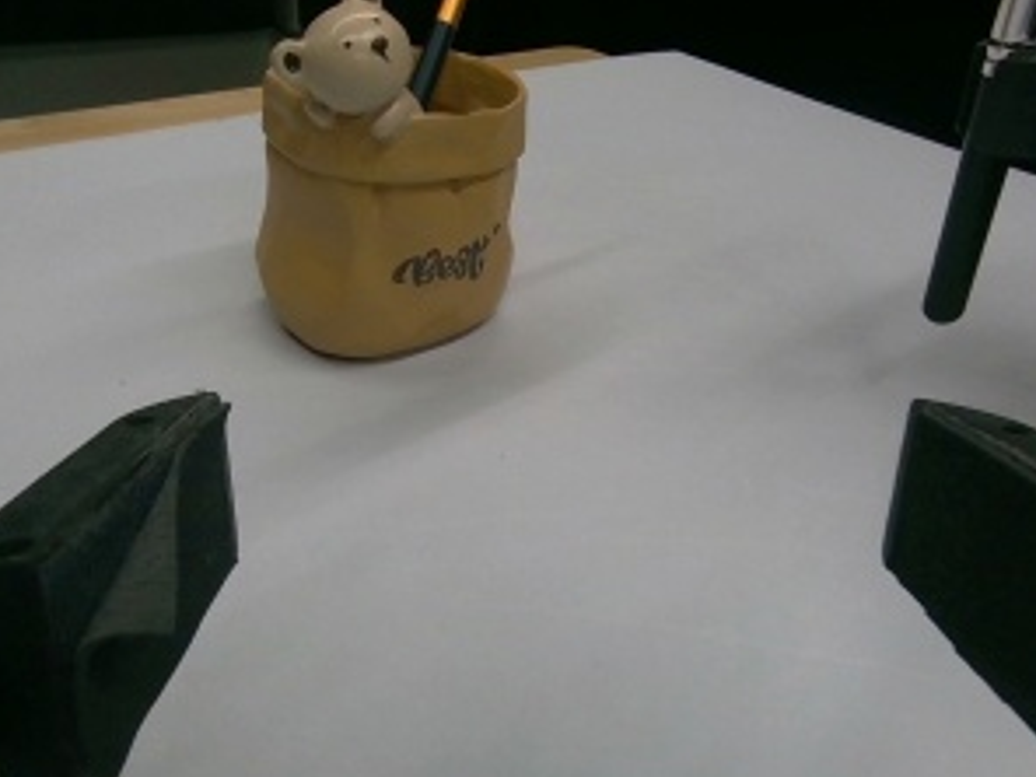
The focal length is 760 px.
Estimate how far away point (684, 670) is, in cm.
16.6
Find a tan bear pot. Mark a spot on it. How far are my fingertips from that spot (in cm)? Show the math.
Where the fingertips would meet: at (553, 440), depth ≈ 11.2 cm
Tan bear pot: at (386, 239), depth ≈ 21.6 cm
Forward = object depth - fingertip depth = 21.6 - 11.2 = 10.4 cm
Right of the fingertips ≈ -3.8 cm
Down from the fingertips ≈ -5.1 cm
Straight-line distance = √(forward² + right² + down²) = √(10.4² + (-3.8)² + (-5.1)²) = 12.2 cm
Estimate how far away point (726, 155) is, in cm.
43.3
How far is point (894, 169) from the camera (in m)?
0.448
